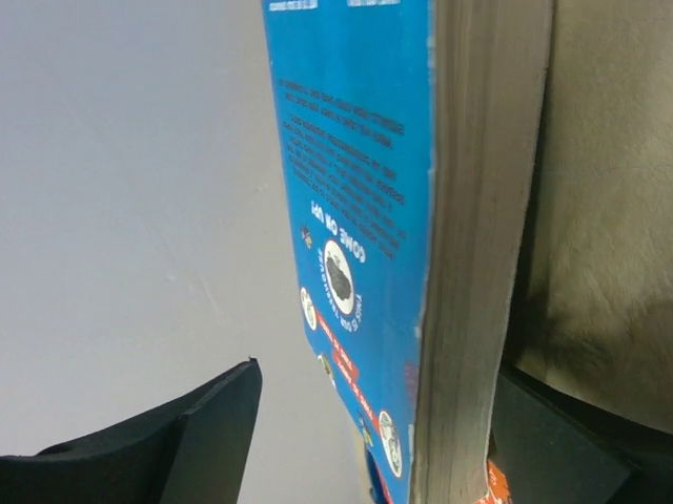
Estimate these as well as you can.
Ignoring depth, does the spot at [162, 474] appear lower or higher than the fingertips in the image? lower
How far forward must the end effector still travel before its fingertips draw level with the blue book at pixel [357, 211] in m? 0.015
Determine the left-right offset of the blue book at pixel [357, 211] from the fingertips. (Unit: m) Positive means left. 0.004
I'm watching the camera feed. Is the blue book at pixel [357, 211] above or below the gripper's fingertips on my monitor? above
